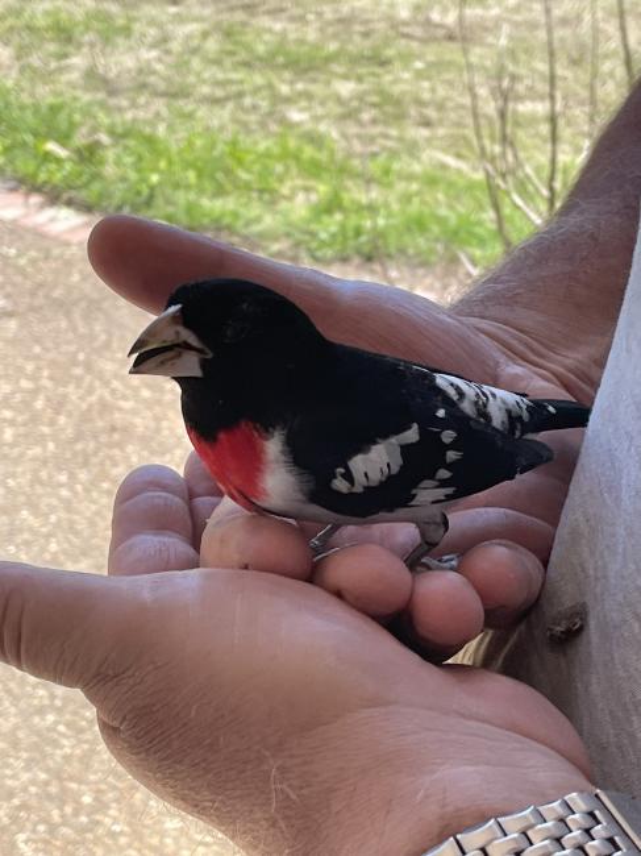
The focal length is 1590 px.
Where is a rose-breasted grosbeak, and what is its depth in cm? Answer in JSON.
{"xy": [334, 414], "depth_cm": 52.3}
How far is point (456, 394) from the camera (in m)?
0.554
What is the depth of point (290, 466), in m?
0.518
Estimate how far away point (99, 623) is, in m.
0.491
